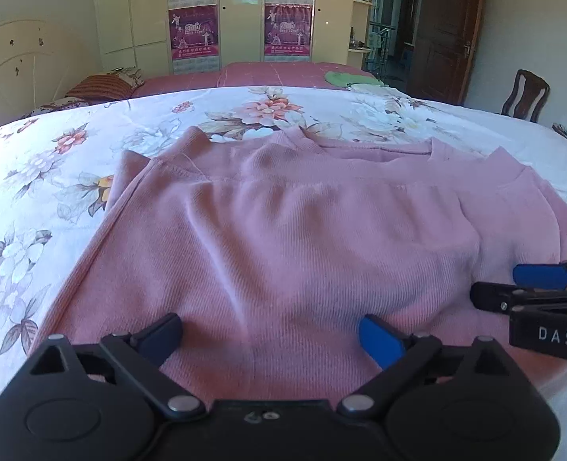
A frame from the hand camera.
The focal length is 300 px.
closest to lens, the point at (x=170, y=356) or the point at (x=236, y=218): The point at (x=170, y=356).
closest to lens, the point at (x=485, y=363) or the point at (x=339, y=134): The point at (x=485, y=363).
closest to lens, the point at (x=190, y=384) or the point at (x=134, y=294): The point at (x=190, y=384).
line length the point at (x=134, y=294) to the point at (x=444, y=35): 348.9 centimeters.
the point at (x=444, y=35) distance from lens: 226.5 centimeters.
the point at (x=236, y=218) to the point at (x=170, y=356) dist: 10.5 centimeters.
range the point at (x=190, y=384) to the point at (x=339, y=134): 30.6 centimeters.
